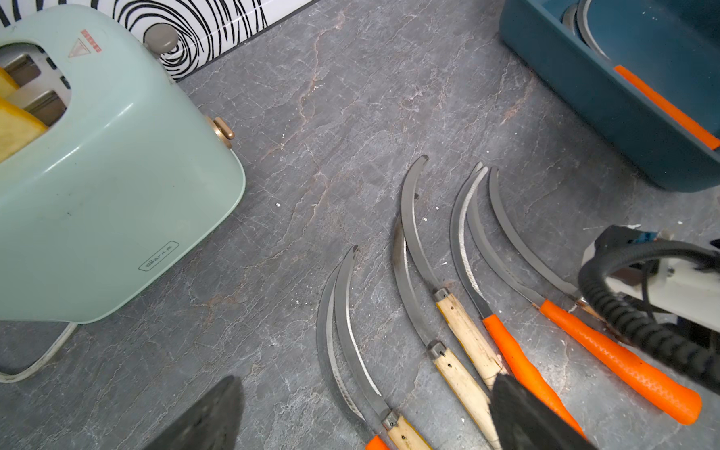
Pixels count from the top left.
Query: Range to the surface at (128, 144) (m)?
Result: 0.193
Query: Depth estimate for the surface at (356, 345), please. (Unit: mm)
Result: 274
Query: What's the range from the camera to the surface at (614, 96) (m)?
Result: 0.293
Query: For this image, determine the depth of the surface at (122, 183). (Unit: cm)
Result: 20.2
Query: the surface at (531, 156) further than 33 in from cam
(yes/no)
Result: No
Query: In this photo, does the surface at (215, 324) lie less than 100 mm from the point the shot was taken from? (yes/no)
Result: No
